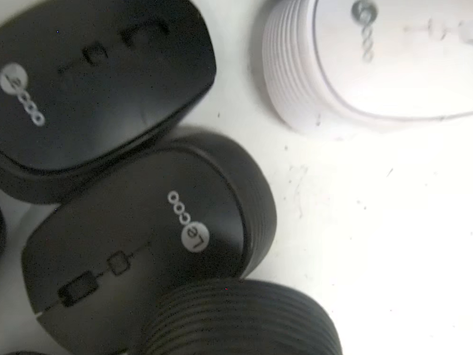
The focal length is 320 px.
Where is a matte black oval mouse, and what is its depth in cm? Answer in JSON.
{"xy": [172, 221], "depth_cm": 10.5}
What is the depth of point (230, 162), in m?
0.111
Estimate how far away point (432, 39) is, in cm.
11.1
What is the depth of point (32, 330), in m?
0.133
